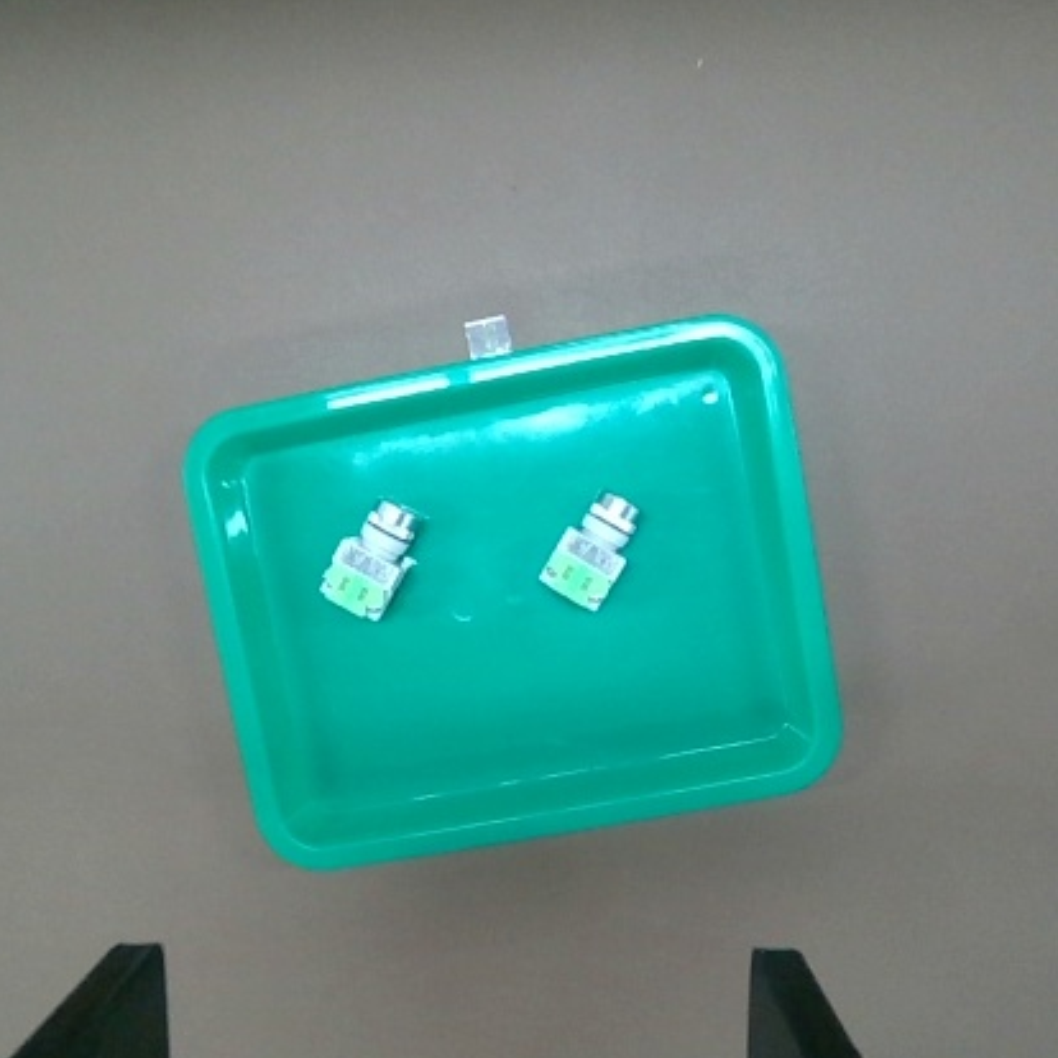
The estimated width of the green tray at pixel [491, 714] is 33 cm.
